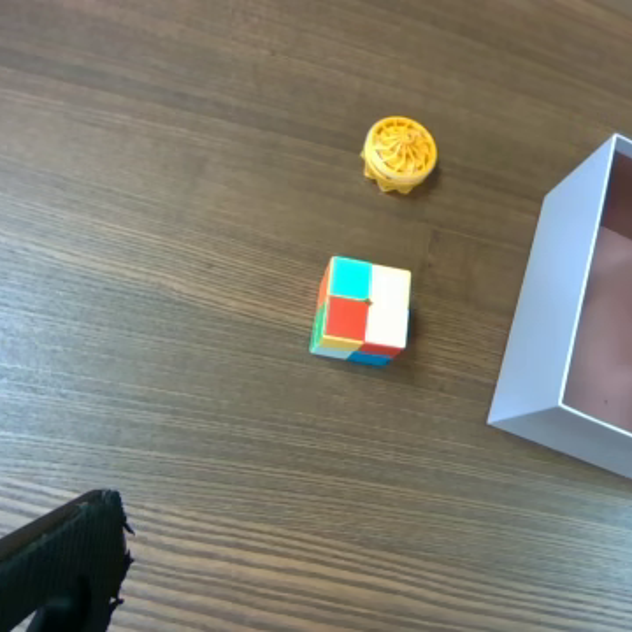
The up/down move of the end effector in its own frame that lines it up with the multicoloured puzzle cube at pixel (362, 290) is 61 mm down.
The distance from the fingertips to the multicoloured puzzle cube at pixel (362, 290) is 245 mm.
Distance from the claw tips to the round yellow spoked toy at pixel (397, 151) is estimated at 339 mm.
